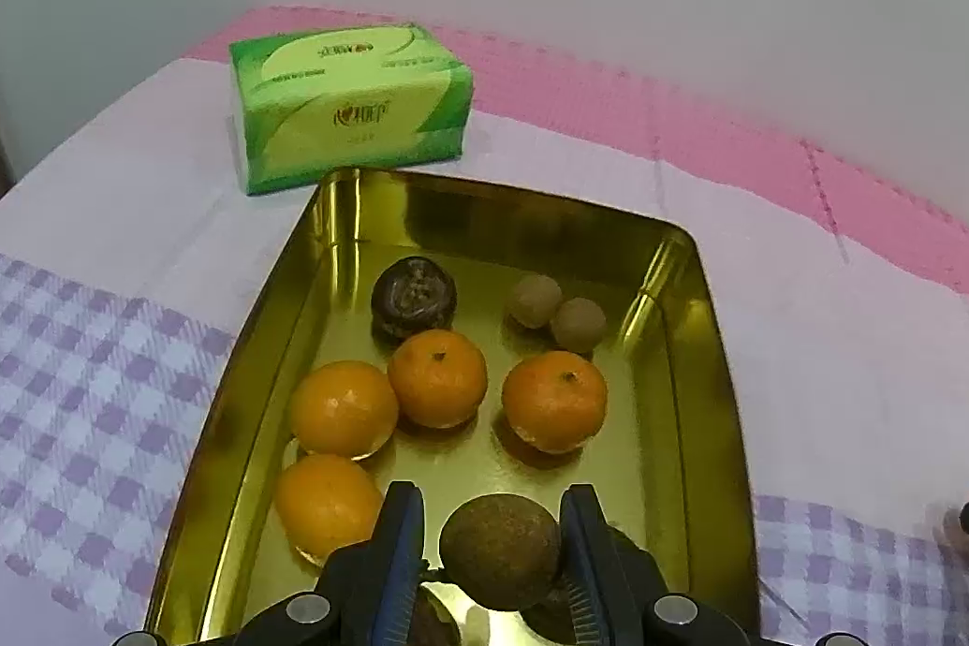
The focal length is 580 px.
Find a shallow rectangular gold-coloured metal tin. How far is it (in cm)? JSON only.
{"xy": [705, 390], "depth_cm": 22.1}
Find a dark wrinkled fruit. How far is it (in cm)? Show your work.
Position in the image: (413, 299)
Edges: (372, 309), (455, 283)
Size in the image = sqrt((455 - 372)^2 + (309 - 283)^2) = 87 px
True size: about 3.8 cm
Depth = focal length * true size / size in the image = 580 * 3.8 / 87 = 25.3 cm
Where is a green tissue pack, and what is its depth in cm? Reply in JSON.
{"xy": [350, 105], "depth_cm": 28.4}
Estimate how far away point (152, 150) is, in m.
0.316
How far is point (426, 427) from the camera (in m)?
0.228
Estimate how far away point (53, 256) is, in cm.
25.1
